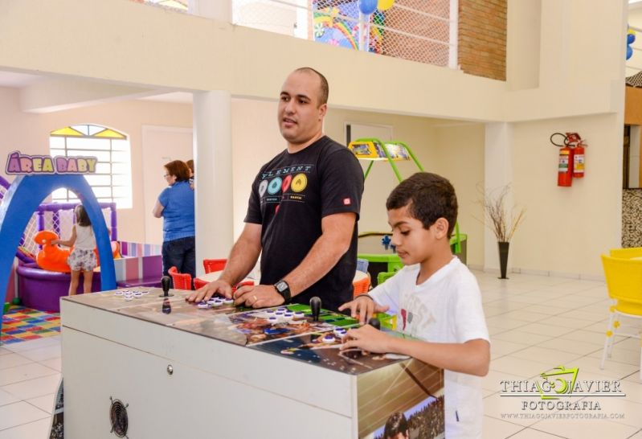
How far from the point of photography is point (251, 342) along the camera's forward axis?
1.56m

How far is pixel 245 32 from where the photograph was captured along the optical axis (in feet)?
20.2

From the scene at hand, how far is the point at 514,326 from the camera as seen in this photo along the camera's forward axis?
645 centimetres

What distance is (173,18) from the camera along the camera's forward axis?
218 inches

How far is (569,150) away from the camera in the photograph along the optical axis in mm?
9461

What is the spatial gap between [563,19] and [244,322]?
9440 mm

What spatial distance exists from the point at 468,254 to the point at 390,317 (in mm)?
7995

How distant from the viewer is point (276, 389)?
1.46 m

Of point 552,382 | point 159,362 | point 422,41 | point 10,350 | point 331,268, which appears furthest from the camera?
point 422,41

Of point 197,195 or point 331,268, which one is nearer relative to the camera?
point 331,268

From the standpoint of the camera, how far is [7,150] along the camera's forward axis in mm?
8602

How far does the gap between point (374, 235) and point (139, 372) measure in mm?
6778

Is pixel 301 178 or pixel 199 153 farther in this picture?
pixel 199 153

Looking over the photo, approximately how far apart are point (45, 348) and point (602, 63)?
27.9 feet

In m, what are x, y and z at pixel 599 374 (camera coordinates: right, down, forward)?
(2.13, 1.19, 4.77)

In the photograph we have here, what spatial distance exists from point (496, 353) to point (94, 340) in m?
4.05

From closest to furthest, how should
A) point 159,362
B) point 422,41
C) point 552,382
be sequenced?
point 159,362, point 552,382, point 422,41

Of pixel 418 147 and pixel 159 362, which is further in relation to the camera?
pixel 418 147

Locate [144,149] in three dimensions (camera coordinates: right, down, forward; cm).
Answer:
(-291, -114, 1023)

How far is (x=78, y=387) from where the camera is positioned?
225 centimetres

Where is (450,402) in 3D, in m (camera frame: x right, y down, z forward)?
(0.34, 0.49, 1.65)

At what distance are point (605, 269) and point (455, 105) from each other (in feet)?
15.5

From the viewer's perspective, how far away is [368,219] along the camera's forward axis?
989 cm
